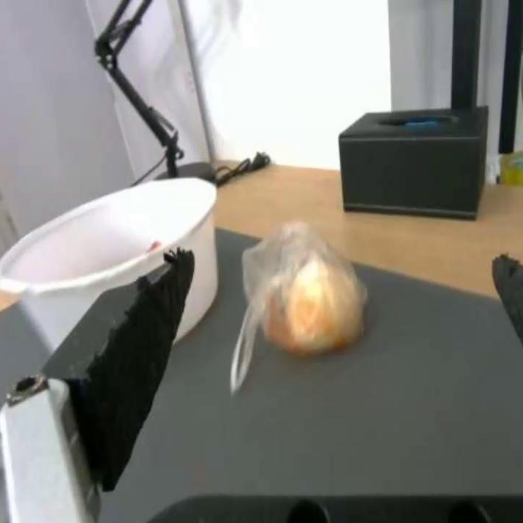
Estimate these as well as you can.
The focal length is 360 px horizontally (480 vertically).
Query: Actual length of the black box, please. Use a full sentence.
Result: Physically, the black box is about 201 mm in length.
